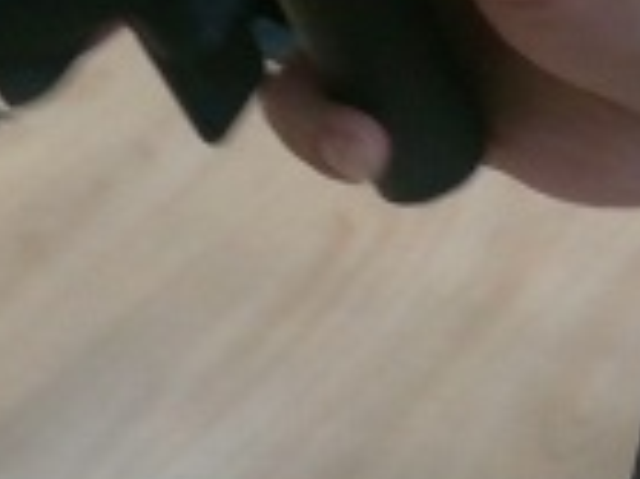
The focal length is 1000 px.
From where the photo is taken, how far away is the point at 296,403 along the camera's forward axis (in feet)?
1.21

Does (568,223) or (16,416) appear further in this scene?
(568,223)

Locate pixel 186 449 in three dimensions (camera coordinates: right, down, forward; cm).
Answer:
(-4.7, 7.3, 34.3)

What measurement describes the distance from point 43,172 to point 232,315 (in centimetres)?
12.4

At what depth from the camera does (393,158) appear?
0.657 feet

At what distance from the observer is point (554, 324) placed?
0.42 meters

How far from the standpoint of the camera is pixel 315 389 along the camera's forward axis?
1.230ft

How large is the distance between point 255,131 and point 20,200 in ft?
0.41

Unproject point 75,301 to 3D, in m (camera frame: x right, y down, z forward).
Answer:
(-0.098, 0.024, 0.393)

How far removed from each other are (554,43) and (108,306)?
0.26 m

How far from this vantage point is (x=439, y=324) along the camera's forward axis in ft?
1.35

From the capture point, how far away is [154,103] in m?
0.51

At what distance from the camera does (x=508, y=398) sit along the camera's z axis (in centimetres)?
38.5

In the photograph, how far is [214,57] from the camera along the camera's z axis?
14.6 cm

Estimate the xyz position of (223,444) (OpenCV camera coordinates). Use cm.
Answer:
(-3.4, 7.2, 34.7)

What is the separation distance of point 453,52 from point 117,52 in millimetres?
382

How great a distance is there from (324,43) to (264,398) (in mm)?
204

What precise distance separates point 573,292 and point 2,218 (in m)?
0.24

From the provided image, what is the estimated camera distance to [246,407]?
1.186ft
